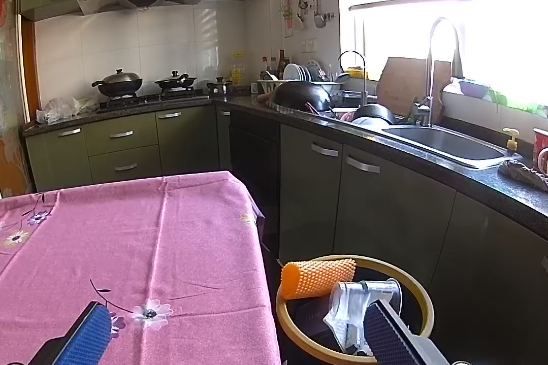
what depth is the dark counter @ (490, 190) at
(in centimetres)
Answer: 43.9
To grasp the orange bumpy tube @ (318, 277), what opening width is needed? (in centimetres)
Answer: 5.6
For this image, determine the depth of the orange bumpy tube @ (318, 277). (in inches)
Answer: 17.3
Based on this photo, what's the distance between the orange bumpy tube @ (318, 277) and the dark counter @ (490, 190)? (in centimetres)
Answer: 38.9
